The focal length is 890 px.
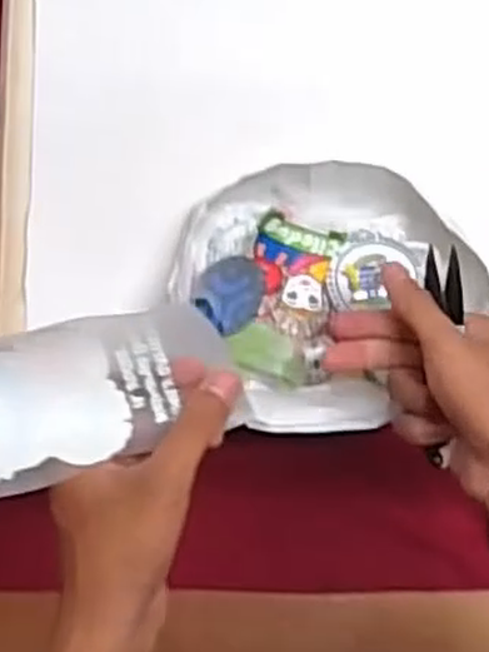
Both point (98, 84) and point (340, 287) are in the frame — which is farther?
point (98, 84)

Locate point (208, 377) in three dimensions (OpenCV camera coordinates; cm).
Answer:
(-1.8, 2.5, 44.2)

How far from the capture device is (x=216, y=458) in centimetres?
74.1

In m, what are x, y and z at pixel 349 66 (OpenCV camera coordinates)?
(0.075, -0.184, 0.622)

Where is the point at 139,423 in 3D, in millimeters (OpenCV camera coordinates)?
(-52, 48, 448)

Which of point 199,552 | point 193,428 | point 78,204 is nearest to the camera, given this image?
point 193,428

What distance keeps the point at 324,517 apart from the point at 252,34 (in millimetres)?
390

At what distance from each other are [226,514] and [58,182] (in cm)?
30.5

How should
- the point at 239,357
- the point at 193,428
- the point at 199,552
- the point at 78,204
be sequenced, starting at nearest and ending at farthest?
the point at 193,428
the point at 239,357
the point at 78,204
the point at 199,552

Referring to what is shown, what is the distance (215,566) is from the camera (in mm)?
739

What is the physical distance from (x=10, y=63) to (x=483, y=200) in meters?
0.34

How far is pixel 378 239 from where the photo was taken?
57.8 cm

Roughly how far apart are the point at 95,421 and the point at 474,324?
8.35 inches

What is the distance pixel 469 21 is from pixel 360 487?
1.232 ft

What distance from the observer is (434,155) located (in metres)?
0.61

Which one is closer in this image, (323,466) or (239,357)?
(239,357)

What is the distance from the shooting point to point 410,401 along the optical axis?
1.666 ft

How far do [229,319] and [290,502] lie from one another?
240 mm

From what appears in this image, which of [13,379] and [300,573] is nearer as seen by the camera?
[13,379]

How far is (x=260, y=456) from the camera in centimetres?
74.3

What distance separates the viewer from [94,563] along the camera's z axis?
1.341 ft

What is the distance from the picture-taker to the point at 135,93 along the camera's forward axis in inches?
24.39

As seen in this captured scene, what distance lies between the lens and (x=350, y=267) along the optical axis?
561mm
